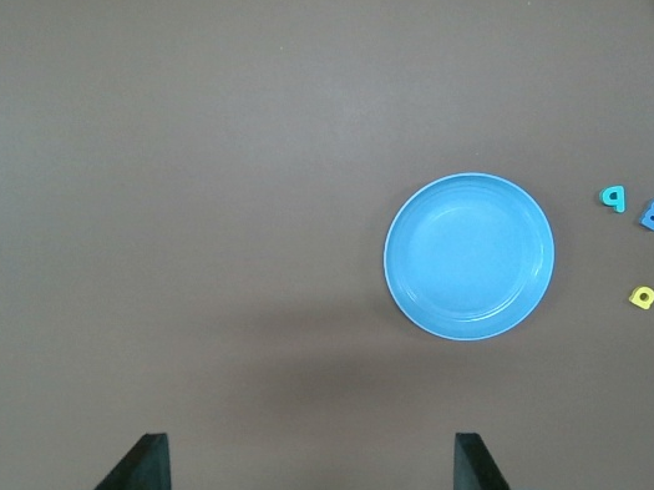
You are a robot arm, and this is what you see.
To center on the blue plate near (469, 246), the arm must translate right.
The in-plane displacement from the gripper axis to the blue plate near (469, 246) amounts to 15.8 cm right and 4.4 cm up.
